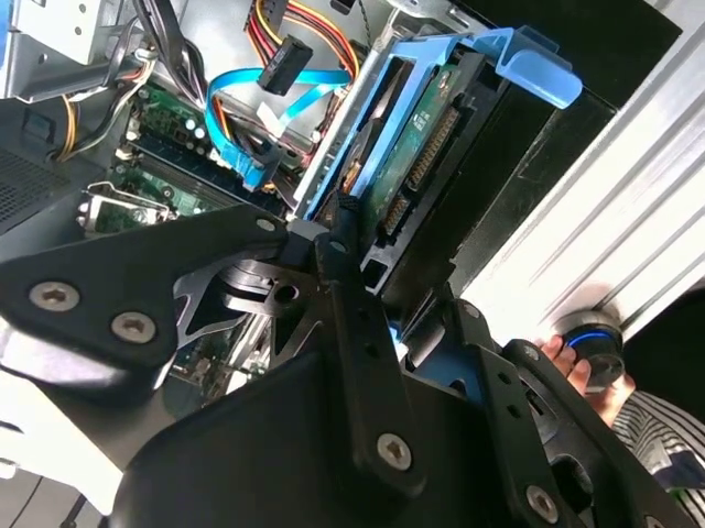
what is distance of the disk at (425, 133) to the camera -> approximately 12.4 cm
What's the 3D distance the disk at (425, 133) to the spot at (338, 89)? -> approximately 17.6 cm
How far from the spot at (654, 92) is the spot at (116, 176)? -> approximately 45.1 cm
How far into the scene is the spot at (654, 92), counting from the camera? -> approximately 34.2 cm
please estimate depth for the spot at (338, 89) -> approximately 28.0 cm
